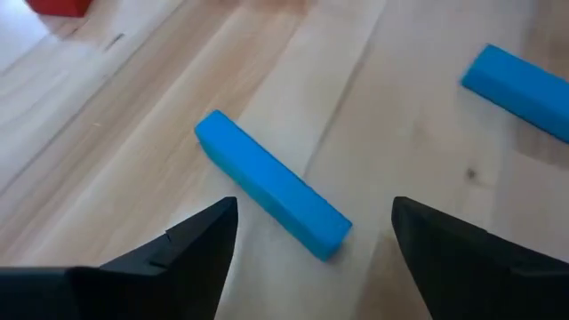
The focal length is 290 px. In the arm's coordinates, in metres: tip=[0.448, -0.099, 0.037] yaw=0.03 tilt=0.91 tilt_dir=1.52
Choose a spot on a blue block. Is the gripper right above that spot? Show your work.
Blue block: pixel (270, 196)
Spot straight below the gripper: (313, 212)
Offset right in the picture ≈ -0.017 m
Offset up in the picture ≈ 0.006 m
Picture right, in the arm's axes = (cos(yaw), sin(yaw)) = (cos(0.03), sin(0.03)) = (1.000, 0.030)
Picture up, in the arm's axes = (-sin(yaw), cos(yaw)) = (-0.030, 1.000)
Move = offset right * picture right + offset up * picture up = -0.017 * (1.000, 0.030) + 0.006 * (-0.030, 1.000) = (-0.017, 0.005) m
New position = tip + move = (0.448, -0.099) + (-0.017, 0.005) = (0.431, -0.094) m
Distance to move = sqrt((-0.017)^2 + 0.005^2) = 0.018 m
Lined up (within 0.02 m)? 0.018 < 0.02, so yes
